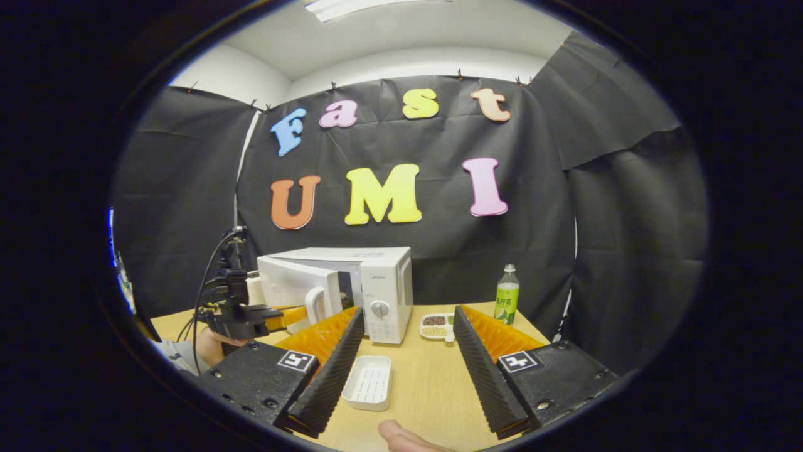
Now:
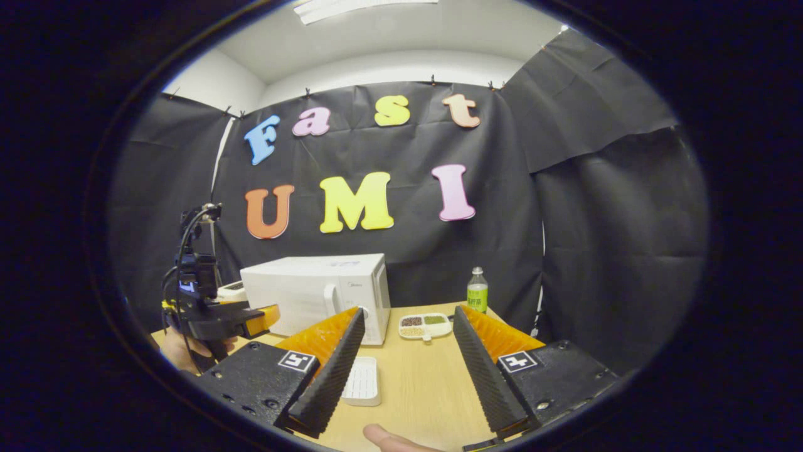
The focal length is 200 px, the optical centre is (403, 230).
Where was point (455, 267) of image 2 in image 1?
[485, 265]
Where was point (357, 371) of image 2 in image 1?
[368, 372]
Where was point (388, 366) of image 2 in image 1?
[403, 367]
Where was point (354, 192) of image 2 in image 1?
[381, 184]
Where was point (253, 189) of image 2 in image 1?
[278, 179]
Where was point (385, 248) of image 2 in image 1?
[412, 242]
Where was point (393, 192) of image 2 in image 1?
[422, 184]
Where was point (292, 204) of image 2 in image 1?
[317, 195]
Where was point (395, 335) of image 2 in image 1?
[415, 334]
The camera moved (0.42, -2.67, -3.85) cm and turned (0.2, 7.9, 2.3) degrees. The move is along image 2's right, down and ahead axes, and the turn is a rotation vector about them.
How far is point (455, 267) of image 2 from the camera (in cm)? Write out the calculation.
Same point in image 1: (485, 265)
Lens distortion: too large to triangulate
Depth by eye ≈ 84.5 cm
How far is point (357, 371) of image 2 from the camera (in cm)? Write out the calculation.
Same point in image 1: (368, 372)
Lens distortion: too large to triangulate
Depth by eye ≈ 31.8 cm
